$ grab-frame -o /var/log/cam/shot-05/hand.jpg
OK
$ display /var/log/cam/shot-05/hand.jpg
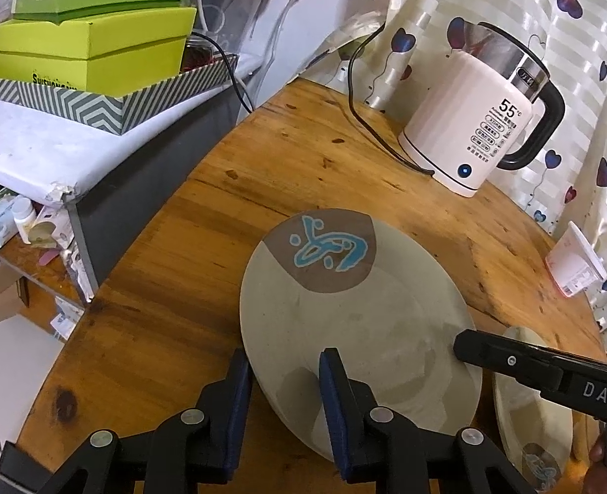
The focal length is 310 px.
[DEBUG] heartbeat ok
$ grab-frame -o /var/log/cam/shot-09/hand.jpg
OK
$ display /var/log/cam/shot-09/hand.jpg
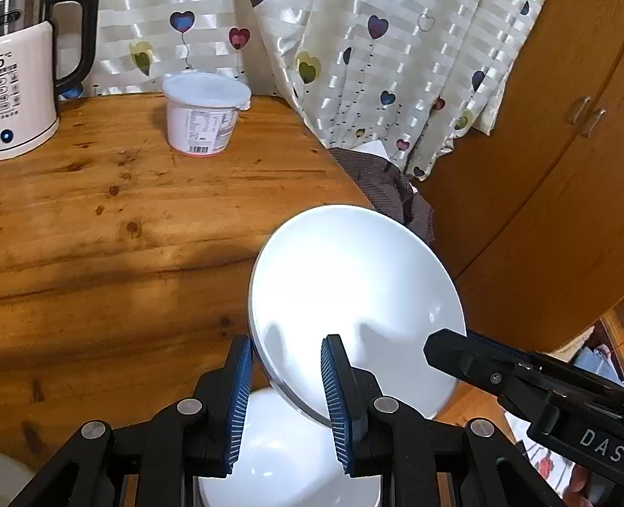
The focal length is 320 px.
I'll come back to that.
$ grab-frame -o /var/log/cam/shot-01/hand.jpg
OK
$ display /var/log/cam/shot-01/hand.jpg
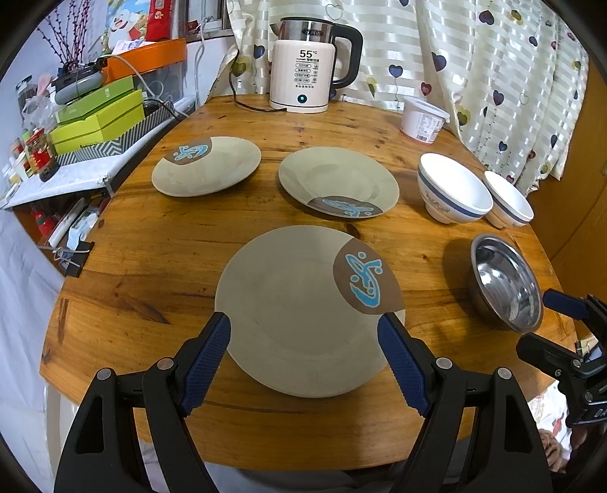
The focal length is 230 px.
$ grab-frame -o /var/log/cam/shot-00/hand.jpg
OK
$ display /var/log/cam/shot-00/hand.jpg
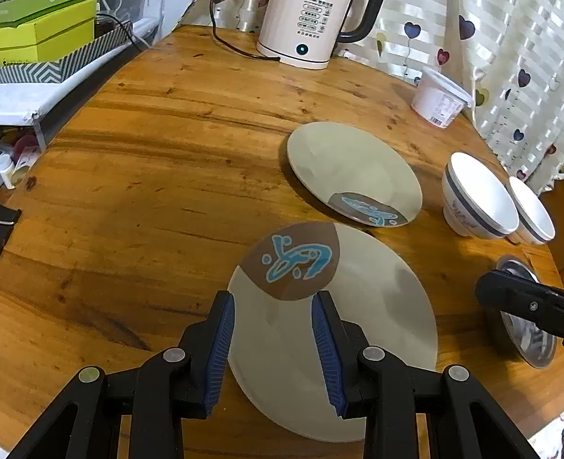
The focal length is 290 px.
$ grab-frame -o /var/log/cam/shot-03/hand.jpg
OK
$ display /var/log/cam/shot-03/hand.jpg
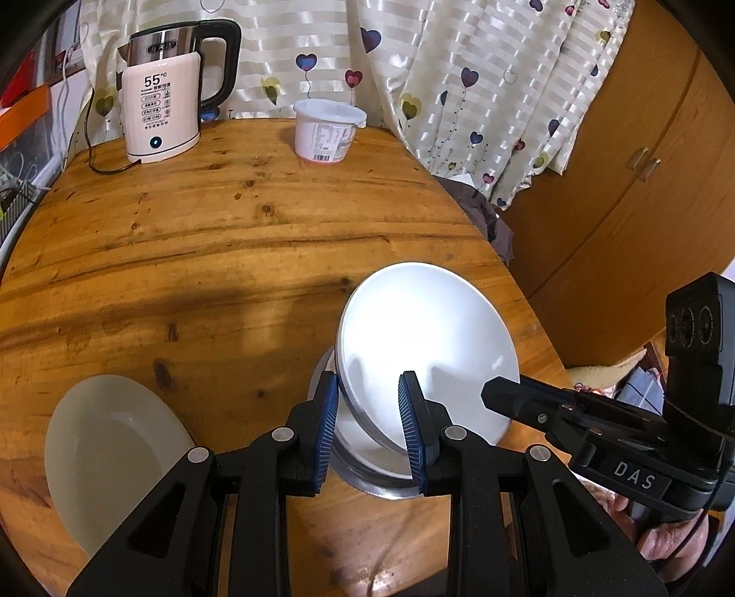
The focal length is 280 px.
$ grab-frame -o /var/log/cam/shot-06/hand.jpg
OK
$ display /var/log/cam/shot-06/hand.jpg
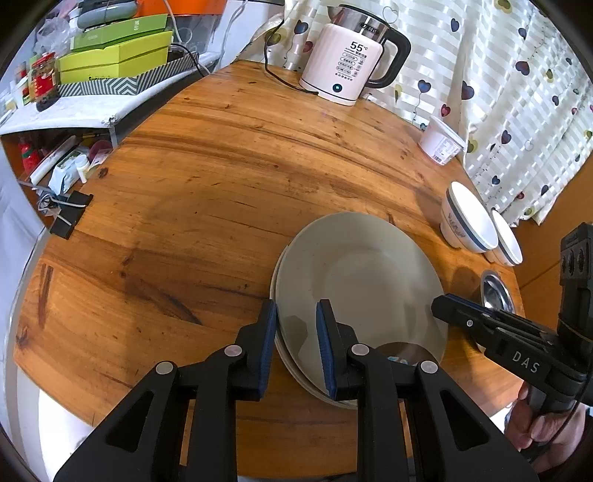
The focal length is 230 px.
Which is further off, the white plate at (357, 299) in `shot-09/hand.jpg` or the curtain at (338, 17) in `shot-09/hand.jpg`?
the curtain
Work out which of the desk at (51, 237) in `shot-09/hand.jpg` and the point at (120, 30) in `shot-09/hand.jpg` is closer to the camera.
the desk at (51, 237) in `shot-09/hand.jpg`
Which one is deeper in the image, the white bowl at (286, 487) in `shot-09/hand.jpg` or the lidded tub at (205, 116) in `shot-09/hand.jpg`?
the lidded tub
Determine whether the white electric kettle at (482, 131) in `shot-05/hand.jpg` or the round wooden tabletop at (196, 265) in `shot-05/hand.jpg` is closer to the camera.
the round wooden tabletop
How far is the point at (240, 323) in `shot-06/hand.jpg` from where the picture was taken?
5.7 inches
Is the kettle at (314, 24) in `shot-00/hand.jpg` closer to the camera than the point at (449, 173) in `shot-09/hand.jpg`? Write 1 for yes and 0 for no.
1
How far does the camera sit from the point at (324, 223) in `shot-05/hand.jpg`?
7.3 inches
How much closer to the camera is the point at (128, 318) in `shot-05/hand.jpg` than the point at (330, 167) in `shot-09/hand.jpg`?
14.4 inches
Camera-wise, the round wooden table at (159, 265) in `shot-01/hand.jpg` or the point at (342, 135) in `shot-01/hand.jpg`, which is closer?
the round wooden table at (159, 265) in `shot-01/hand.jpg`
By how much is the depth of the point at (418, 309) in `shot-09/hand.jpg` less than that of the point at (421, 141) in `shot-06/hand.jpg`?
11.0 inches
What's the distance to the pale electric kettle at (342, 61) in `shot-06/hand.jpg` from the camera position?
13.4 inches
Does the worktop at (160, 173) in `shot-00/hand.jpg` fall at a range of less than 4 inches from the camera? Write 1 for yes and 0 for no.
0
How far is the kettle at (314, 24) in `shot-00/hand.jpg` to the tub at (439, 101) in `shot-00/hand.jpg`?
10.3 inches
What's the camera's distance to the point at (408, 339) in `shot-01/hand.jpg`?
3.4 inches
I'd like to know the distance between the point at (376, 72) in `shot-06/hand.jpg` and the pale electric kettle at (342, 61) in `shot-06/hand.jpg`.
7.2 inches
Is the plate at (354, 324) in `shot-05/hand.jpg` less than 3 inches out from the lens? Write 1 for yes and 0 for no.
0
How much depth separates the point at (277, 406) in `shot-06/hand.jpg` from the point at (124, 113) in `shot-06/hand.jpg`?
4.4 inches
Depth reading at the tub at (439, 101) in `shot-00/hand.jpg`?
17.2 inches
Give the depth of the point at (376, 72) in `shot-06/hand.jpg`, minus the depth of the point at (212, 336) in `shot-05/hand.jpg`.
12.0 inches
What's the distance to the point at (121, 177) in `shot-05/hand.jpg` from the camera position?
9.8 inches
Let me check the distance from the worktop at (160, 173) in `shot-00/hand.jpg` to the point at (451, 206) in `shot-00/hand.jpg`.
11.2 inches
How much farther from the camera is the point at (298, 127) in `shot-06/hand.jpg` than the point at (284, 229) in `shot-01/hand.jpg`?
3.4 inches
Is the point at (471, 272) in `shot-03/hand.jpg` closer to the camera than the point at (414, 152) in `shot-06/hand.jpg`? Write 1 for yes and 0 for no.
1
